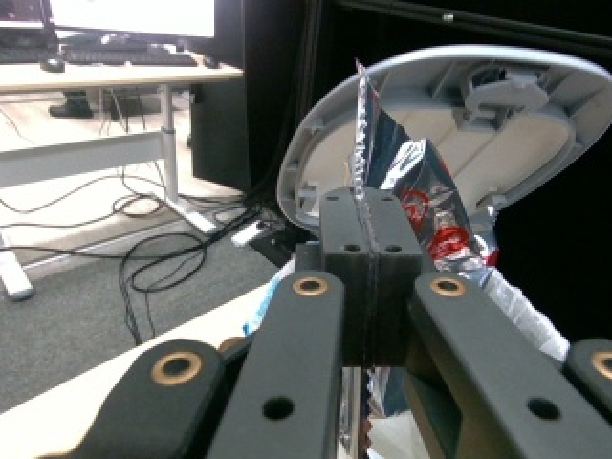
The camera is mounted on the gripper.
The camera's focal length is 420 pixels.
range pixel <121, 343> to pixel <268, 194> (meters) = 0.99
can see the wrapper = true
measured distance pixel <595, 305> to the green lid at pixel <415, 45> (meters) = can't see any green lid
